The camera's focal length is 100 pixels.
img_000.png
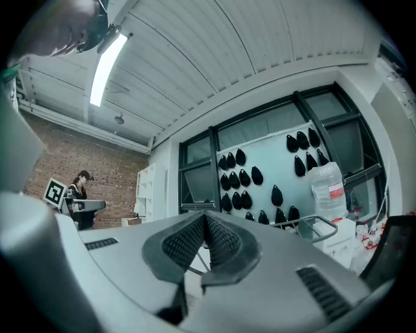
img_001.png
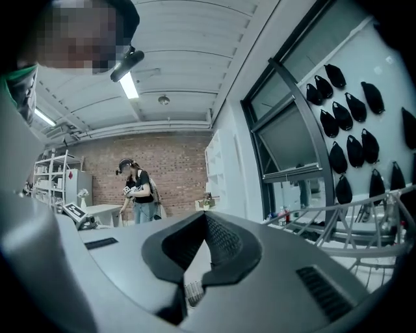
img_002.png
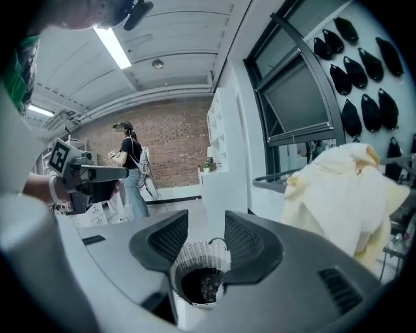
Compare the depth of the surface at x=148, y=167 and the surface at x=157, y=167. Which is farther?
The surface at x=157, y=167.
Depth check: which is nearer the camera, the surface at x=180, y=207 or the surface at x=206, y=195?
The surface at x=206, y=195.
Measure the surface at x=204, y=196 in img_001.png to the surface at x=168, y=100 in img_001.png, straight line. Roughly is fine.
Approx. 213 centimetres.
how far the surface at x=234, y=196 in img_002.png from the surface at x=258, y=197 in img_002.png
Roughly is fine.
Approx. 33 centimetres.
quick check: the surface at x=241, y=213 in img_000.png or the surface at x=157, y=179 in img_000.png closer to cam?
The surface at x=241, y=213 in img_000.png.
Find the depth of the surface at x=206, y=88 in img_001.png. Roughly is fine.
Approx. 169 centimetres.
